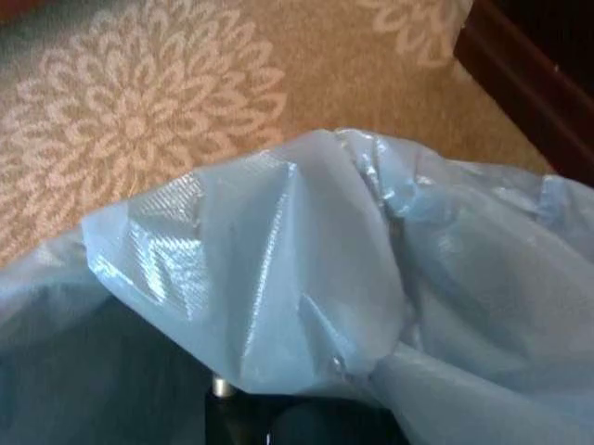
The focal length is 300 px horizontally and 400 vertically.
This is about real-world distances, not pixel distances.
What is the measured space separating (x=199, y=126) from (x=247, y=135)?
0.073 metres

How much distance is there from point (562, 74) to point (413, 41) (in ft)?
0.633

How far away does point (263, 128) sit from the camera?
1.386 feet

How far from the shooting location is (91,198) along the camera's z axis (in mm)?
403

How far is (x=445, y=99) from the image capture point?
420mm

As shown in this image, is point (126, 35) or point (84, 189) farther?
point (126, 35)

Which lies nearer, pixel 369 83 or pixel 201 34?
pixel 369 83

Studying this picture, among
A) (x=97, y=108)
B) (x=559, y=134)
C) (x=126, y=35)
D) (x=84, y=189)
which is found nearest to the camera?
(x=559, y=134)

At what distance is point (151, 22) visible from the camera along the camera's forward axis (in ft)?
1.671

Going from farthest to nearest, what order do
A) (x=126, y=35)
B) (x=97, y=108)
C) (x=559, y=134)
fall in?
(x=126, y=35) → (x=97, y=108) → (x=559, y=134)

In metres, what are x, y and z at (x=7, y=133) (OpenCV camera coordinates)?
(-0.439, -0.102, 0.449)

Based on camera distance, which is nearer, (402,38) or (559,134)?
(559,134)

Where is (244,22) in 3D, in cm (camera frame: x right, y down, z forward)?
(-9.4, -25.1, 49.6)

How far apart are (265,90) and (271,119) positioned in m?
0.042

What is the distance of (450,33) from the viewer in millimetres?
457

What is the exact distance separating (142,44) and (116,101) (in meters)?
0.091

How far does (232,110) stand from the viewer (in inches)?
17.19

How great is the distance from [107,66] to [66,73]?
0.066 meters

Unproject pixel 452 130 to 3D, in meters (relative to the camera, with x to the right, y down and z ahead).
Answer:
(0.202, -0.096, 0.403)

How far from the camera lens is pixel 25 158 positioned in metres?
0.432

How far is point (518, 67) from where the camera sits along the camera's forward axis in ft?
1.214

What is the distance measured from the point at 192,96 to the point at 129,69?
0.121m

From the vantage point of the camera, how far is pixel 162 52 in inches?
19.07
